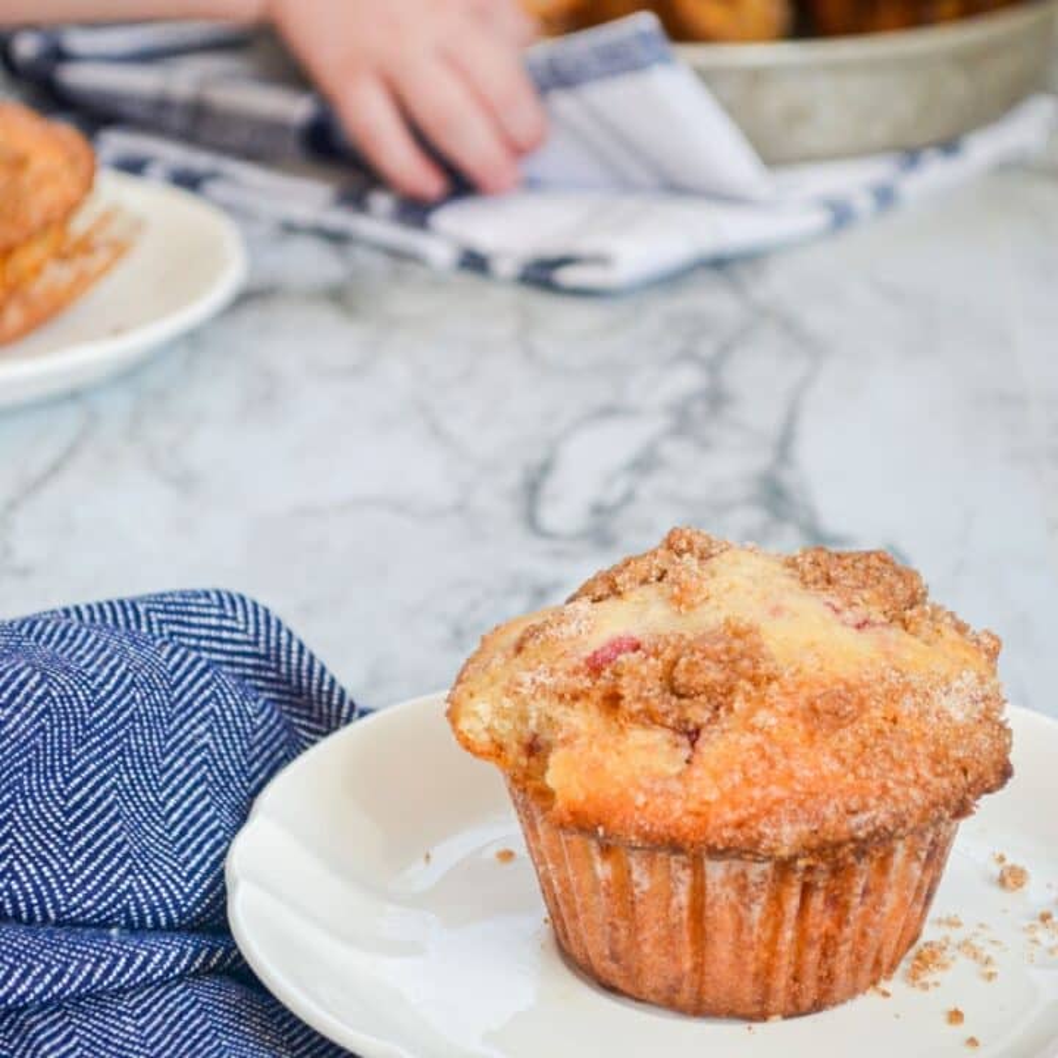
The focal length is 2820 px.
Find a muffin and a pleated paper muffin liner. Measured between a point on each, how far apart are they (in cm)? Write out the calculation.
Muffin: at (739, 767), depth: about 40.3 cm
Pleated paper muffin liner: at (732, 919), depth: about 41.6 cm
Gap in the image plane: about 2.3 cm
Depth gap = 41.6 - 40.3 = 1.3 cm
Total distance = sqrt(gap in the image plane^2 + depth gap^2) = sqrt(2.3^2 + 1.3^2) = 2.6 cm
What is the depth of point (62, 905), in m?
0.428
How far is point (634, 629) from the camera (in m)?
0.428
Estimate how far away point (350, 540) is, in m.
0.607
